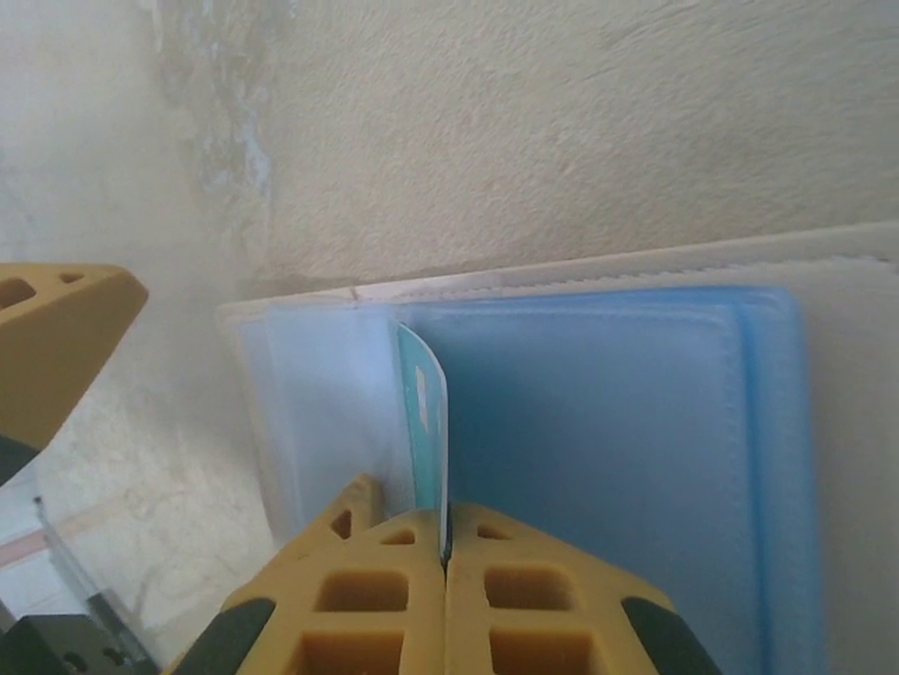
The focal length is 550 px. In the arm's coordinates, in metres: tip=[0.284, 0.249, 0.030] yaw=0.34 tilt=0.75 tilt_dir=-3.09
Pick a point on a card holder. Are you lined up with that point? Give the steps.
Card holder: pixel (604, 450)
Where the gripper would land, going straight down: (517, 487)
Offset right in the picture ≈ 0.018 m
Offset up in the picture ≈ 0.014 m
Picture right, in the arm's axes = (cos(yaw), sin(yaw)) = (cos(0.34), sin(0.34)) = (0.943, 0.333)
Picture up, in the arm's axes = (-sin(yaw), cos(yaw)) = (-0.333, 0.943)
Move = offset right × picture right + offset up × picture up = 0.018 × (0.943, 0.333) + 0.014 × (-0.333, 0.943) = (0.012, 0.019) m
Goal = tip + move = (0.284, 0.249) + (0.012, 0.019) = (0.296, 0.268) m
Distance to move = √(0.012² + 0.019²) = 0.022 m
Lined up (within 0.02 m)? 0.022 ≥ 0.02, so no
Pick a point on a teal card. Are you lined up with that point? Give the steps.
Teal card: pixel (424, 414)
Where the gripper would land, going straight down: (517, 487)
Offset right in the picture ≈ -0.023 m
Offset up in the picture ≈ 0.009 m
Picture right, in the arm's axes = (cos(yaw), sin(yaw)) = (cos(0.34), sin(0.34)) = (0.943, 0.333)
Picture up, in the arm's axes = (-sin(yaw), cos(yaw)) = (-0.333, 0.943)
Move = offset right × picture right + offset up × picture up = -0.023 × (0.943, 0.333) + 0.009 × (-0.333, 0.943) = (-0.025, 0.001) m
Goal = tip + move = (0.284, 0.249) + (-0.025, 0.001) = (0.259, 0.250) m
Distance to move = √((-0.025)² + 0.001²) = 0.025 m
Lined up (within 0.02 m)? 0.025 ≥ 0.02, so no
